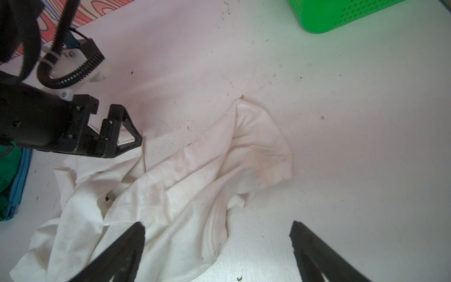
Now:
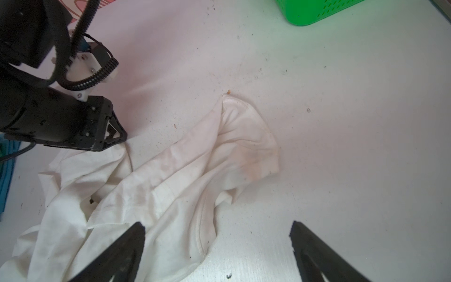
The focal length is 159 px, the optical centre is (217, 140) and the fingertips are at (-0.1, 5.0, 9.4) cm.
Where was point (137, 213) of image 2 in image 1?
[152, 212]
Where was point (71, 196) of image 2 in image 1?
[88, 193]
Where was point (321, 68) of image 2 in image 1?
[336, 76]
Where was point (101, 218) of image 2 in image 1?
[117, 216]
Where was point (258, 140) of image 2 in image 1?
[271, 146]
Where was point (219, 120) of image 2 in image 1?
[233, 124]
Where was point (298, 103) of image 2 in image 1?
[312, 110]
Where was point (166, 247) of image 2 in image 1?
[180, 247]
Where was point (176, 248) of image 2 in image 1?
[190, 248]
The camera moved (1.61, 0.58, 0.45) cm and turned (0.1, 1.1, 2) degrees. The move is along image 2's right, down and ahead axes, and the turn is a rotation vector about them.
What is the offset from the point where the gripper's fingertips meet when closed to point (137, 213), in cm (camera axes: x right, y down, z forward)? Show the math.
In image 1: (152, 212)
Lens distortion: small, but non-square pixels can throw off triangulation
Depth by eye ≈ 24.0 cm
Right of the camera ≈ -12.1 cm
Down from the camera ≈ 10.3 cm
From the fingertips = (right, down, depth) - fingertips = (-12.1, 10.3, 24.0) - (-0.1, 5.0, 9.4) = (-12.0, 5.3, 14.6) cm
Between the fingers? no
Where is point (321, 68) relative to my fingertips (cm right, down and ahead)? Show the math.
In image 1: (336, 76)
Lens distortion: small
With the camera's turn undone = (336, 76) rotated by (-0.1, -1.1, -2) degrees = (329, 73)
Shift in x = 329 - 321 = 8 px, too small to triangulate
Depth by eye ≈ 24.3 cm
Right of the camera ≈ 16.1 cm
Down from the camera ≈ -10.3 cm
From the fingertips = (right, down, depth) - fingertips = (16.1, -10.3, 24.3) - (-0.1, 5.0, 9.4) = (16.2, -15.3, 14.9) cm
Between the fingers? no
